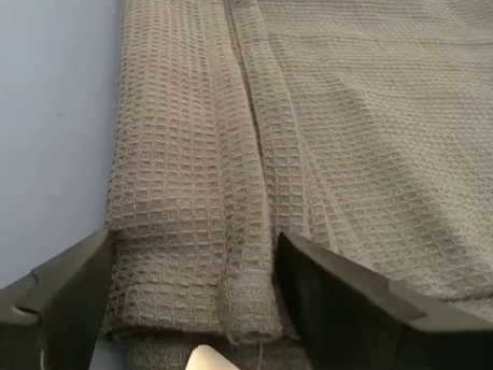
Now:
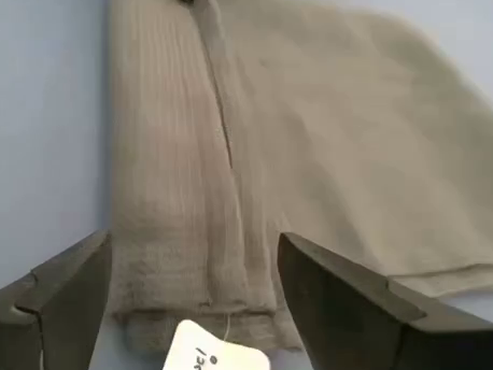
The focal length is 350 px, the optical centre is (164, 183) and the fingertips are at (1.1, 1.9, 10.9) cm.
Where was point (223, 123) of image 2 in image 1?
[251, 105]
